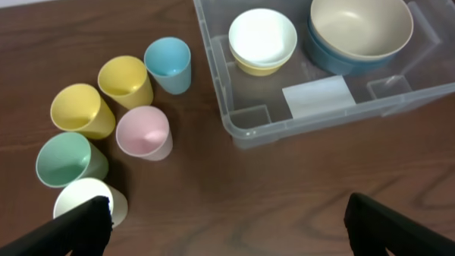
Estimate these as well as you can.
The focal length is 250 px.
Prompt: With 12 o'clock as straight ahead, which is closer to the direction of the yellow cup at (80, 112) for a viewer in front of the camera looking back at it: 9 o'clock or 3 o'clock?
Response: 3 o'clock

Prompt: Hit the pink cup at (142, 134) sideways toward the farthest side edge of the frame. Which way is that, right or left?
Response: right

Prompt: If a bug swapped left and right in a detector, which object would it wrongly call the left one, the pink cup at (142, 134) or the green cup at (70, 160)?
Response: the pink cup

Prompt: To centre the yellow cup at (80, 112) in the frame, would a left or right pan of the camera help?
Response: left

